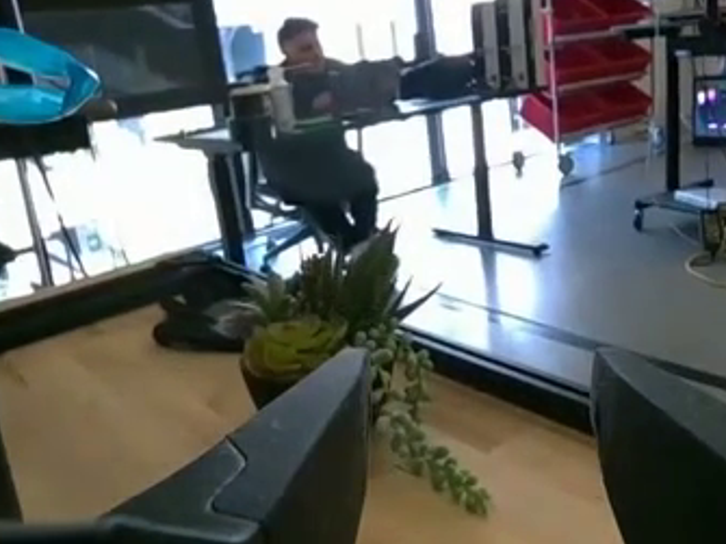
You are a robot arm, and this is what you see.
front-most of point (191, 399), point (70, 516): point (70, 516)
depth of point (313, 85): 256.9 cm
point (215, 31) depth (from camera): 363.4 cm
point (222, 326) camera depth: 66.1 cm
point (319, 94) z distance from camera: 258.5 cm
